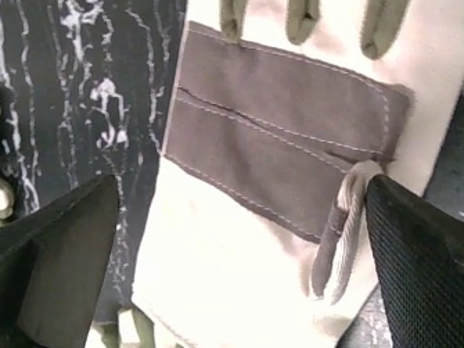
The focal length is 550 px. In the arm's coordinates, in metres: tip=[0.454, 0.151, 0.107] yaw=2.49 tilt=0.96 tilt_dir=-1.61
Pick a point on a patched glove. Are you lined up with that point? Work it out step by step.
Patched glove: at (286, 108)
Spot straight below the gripper: (378, 144)
Offset right in the picture: about -0.042 m
Offset up in the picture: about 0.011 m
Picture right, in the arm's axes = (cos(yaw), sin(yaw)) = (cos(2.49), sin(2.49)) = (-0.795, 0.606)
Picture up, in the arm's axes = (-sin(yaw), cos(yaw)) = (-0.606, -0.795)
Move = offset right * picture right + offset up * picture up = -0.042 * (-0.795, 0.606) + 0.011 * (-0.606, -0.795) = (0.027, -0.034) m
Goal = tip + move = (0.454, 0.151) + (0.027, -0.034) = (0.481, 0.117) m
Length of the move = sqrt(0.027^2 + (-0.034)^2) = 0.043 m
Lined up (within 0.02 m)? 0.043 >= 0.02, so no
